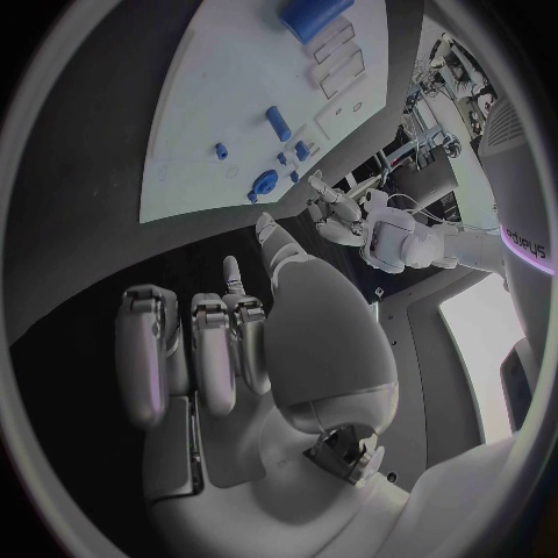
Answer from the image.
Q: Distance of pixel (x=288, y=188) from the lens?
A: about 0.446 m
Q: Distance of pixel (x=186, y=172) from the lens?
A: about 0.172 m
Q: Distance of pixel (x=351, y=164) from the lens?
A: about 0.537 m
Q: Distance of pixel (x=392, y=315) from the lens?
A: about 2.074 m
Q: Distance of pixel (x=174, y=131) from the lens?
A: about 0.104 m
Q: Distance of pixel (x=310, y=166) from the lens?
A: about 0.380 m
